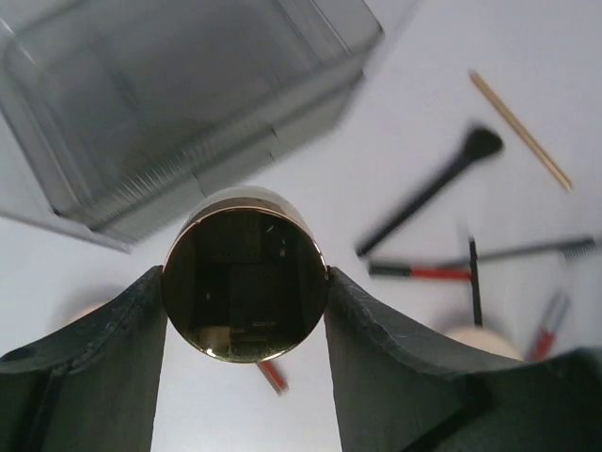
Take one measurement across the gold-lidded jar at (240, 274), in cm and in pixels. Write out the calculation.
Real span ≈ 5.5 cm
Endpoints: (181, 230), (312, 328)
Span in the image = √((312 - 181)² + (328 - 230)²) = 164 px
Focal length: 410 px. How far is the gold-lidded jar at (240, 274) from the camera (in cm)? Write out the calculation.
Depth = focal length · real span / span in the image = 410 · 5.5 / 164 = 13.8 cm
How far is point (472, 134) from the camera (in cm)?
41.5
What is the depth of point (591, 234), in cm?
40.7
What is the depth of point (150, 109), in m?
0.414
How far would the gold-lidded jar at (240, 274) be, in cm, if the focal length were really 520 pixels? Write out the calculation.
Depth = focal length · real span / span in the image = 520 · 5.5 / 164 = 17.4 cm
